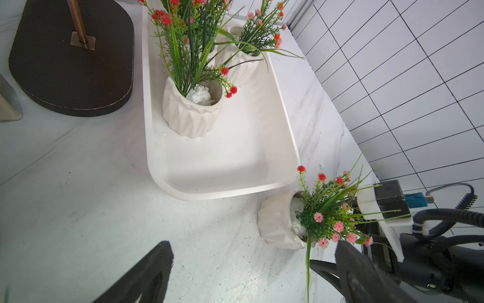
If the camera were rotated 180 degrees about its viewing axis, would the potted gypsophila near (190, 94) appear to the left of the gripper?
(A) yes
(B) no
(B)
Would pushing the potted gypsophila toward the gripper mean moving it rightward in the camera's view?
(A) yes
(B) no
(A)
